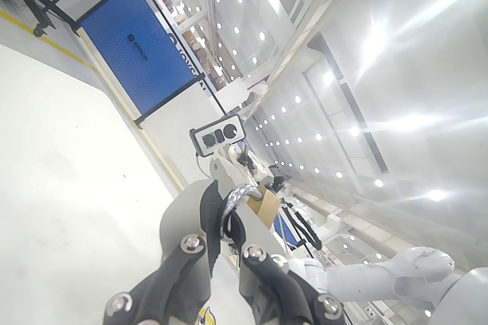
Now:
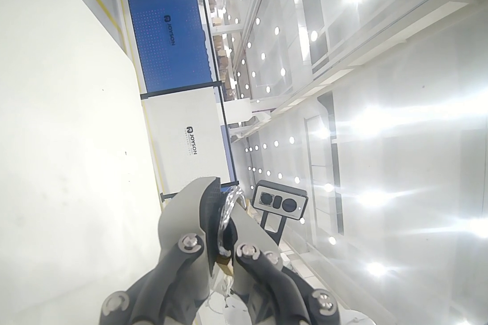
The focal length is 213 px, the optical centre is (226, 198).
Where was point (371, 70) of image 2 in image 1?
out of view
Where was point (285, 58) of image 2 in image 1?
[259, 22]
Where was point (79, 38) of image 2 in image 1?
[34, 88]
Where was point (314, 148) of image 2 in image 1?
[324, 98]
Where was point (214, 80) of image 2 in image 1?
[196, 74]
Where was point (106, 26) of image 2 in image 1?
[82, 71]
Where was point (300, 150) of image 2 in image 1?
[310, 105]
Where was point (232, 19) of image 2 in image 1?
[193, 9]
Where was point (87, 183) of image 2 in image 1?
[88, 214]
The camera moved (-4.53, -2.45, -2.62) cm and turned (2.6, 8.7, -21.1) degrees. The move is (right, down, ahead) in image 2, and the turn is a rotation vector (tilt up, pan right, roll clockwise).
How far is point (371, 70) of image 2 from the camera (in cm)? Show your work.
Match in image 1: out of view, so can't triangulate
Depth ≈ 357.8 cm
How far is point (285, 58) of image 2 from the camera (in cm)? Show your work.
Match in image 1: (259, 22)
Lens distortion: too large to triangulate
Depth ≈ 520.5 cm
